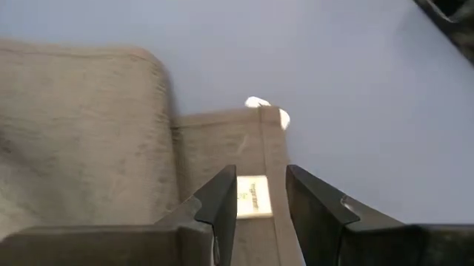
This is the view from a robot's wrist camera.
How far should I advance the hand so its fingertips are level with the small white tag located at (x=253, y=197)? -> 1.5 in
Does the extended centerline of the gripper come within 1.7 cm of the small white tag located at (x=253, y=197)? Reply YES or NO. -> NO
